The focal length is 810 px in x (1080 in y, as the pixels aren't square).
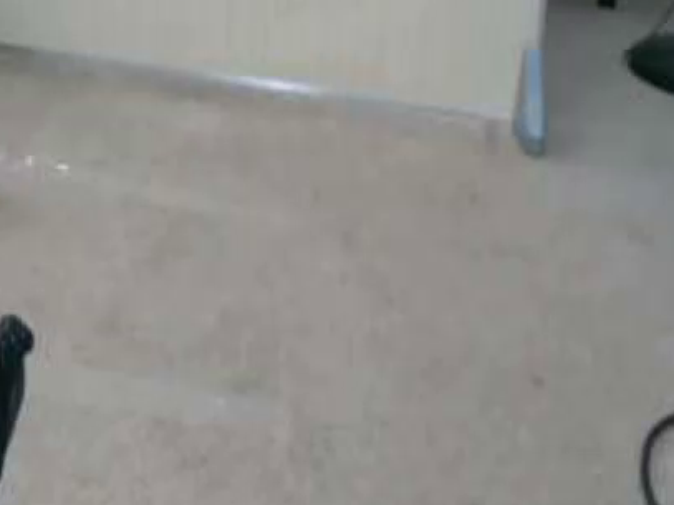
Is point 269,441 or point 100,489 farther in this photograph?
point 269,441

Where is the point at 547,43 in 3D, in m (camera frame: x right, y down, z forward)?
(0.484, -0.356, 1.946)

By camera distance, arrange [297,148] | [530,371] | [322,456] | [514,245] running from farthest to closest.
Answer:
[297,148] > [514,245] > [530,371] > [322,456]

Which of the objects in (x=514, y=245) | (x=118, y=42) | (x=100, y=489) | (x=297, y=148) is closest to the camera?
(x=100, y=489)

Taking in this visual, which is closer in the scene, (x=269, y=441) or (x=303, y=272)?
(x=269, y=441)

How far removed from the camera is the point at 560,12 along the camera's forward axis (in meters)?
2.225

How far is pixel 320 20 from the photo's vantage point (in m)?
1.443

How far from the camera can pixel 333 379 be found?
76.9 cm

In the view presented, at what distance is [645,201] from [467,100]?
1.124ft

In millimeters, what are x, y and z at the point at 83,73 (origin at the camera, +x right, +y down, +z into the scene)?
(-448, -232, 1442)

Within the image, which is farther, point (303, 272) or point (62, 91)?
point (62, 91)

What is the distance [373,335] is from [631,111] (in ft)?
3.132

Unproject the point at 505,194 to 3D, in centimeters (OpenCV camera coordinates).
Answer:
(24.2, -5.9, 119.2)

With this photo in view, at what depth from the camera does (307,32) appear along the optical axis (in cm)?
145.3

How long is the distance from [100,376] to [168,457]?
122 mm

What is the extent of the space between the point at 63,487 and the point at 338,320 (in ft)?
1.111

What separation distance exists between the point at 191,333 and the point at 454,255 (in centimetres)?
36.1

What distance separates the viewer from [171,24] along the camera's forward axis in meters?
1.479

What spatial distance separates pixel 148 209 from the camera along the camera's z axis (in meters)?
1.032

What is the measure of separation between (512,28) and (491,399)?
2.478 ft

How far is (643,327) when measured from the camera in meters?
0.922

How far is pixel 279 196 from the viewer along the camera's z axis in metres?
1.108

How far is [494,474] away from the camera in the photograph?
0.675 m
